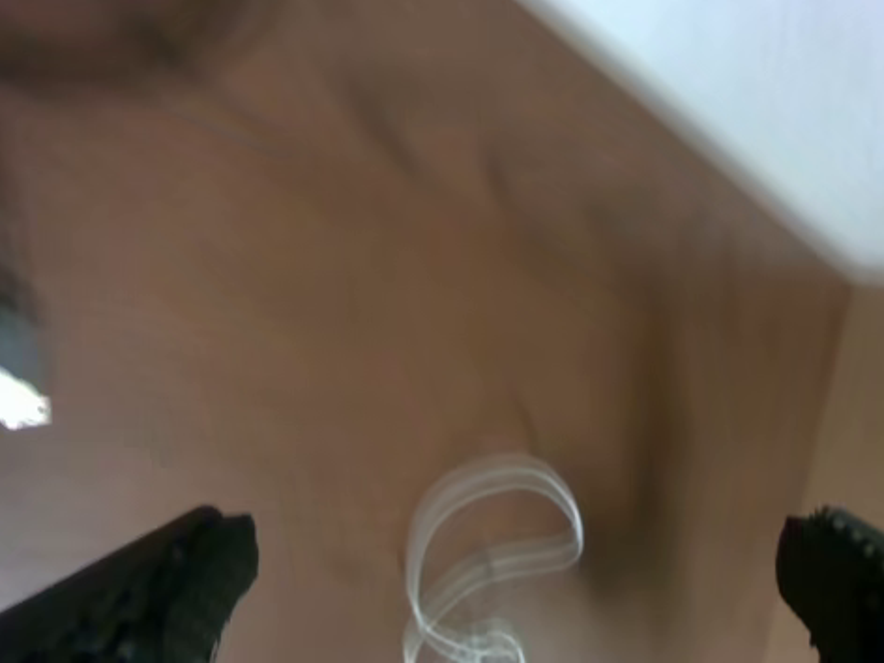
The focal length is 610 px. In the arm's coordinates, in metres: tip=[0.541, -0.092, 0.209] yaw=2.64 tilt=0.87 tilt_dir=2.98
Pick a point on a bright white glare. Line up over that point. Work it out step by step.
Bright white glare: pixel (2, 397)
Spot straight below the gripper: (109, 336)
Gap right in the image ≈ -0.035 m
Gap up in the image ≈ -0.018 m
Image right, in the arm's axes = (cos(yaw), sin(yaw)) = (cos(2.64), sin(2.64)) = (-0.877, 0.481)
Image up, in the arm's axes = (-sin(yaw), cos(yaw)) = (-0.481, -0.877)
Move = gap right * image right + gap up * image up = -0.035 * (-0.877, 0.481) + (-0.018) * (-0.481, -0.877) = (0.039, -0.001) m
New position = tip + move = (0.541, -0.092) + (0.039, -0.001) = (0.580, -0.093) m
Distance to move = sqrt(0.039^2 + (-0.001)^2) = 0.039 m
Lined up to begin with (within 0.02 m)? 0.039 >= 0.02, so no
